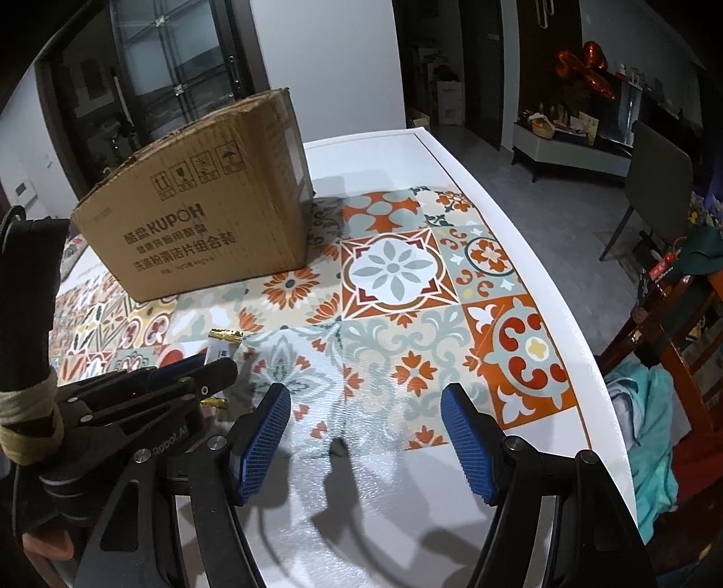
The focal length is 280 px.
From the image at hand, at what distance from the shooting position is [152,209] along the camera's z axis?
0.561ft

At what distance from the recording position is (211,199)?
177mm

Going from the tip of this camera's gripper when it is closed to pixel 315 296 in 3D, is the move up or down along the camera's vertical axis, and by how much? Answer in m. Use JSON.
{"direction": "up", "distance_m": 0.049}

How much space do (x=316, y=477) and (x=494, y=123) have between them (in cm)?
302.2

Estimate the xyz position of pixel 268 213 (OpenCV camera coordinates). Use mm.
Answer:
(-75, -75, 197)

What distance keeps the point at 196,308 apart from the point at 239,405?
0.410 ft

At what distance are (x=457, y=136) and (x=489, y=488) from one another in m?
3.202

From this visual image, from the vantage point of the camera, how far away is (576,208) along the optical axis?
1468 millimetres

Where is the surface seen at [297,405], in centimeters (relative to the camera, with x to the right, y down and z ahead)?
(-4.5, 6.1, 17.2)

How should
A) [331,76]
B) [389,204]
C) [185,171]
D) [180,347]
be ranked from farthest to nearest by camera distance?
[331,76], [389,204], [180,347], [185,171]

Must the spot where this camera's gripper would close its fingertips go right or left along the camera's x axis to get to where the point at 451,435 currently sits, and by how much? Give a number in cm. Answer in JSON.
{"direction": "right", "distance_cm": 3.5}

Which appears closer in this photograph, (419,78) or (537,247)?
(537,247)

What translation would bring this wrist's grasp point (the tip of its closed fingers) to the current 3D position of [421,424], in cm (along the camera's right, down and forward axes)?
(3.2, 3.1, 2.5)

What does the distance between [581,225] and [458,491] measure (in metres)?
1.938

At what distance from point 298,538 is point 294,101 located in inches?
56.25

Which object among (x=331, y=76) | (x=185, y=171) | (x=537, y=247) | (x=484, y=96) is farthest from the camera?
(x=484, y=96)

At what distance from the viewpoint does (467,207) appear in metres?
0.281

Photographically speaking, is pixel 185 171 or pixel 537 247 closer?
pixel 185 171

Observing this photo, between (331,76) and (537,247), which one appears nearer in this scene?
(331,76)

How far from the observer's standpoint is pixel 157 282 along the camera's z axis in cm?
23.9

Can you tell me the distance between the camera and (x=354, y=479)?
139mm

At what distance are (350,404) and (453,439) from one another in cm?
8.0

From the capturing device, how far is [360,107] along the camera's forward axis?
104.7 centimetres

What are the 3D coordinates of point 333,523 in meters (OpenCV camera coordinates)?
(-0.018, 0.119, 0.123)

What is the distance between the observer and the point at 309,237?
28.2 centimetres

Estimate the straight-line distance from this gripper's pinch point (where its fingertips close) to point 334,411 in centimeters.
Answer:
5.0

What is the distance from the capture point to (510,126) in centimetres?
178.1
